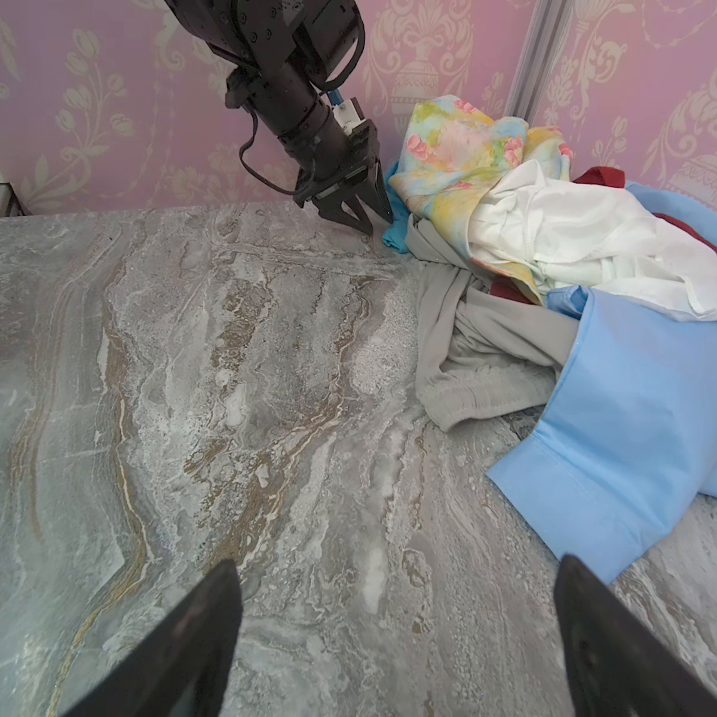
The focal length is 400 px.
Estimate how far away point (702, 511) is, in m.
0.310
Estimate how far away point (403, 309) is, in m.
0.423
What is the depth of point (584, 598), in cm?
7.9
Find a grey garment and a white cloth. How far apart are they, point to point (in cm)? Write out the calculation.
Grey garment: pixel (496, 345), depth ~ 33.2 cm
White cloth: pixel (580, 232), depth ~ 39.1 cm
Gap in the image plane ~ 14.0 cm
Depth gap = 39.1 - 33.2 = 5.9 cm
Straight-line distance = sqrt(gap in the image plane**2 + depth gap**2) = sqrt(14.0**2 + 5.9**2) = 15.2 cm
